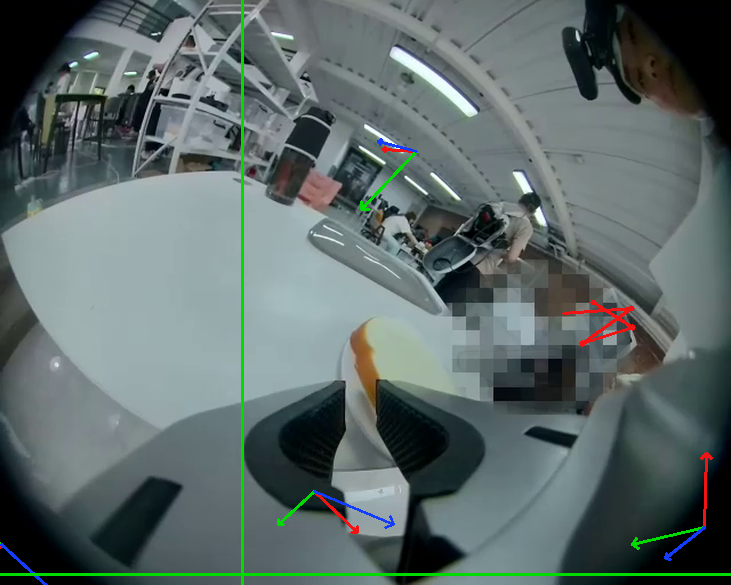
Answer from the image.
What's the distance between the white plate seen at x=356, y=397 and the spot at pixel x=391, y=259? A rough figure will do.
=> Straight line: 48 cm.
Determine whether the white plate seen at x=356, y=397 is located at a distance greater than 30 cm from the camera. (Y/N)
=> N
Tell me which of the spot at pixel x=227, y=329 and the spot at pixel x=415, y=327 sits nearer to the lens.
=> The spot at pixel x=227, y=329 is nearer.
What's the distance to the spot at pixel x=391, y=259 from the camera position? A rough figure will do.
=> I'd say 56 cm.
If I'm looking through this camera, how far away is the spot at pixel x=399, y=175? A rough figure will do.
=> 487 cm from the camera.
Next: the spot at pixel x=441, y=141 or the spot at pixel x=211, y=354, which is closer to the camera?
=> the spot at pixel x=211, y=354
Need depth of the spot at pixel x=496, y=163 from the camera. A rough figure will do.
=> Approximately 233 cm.
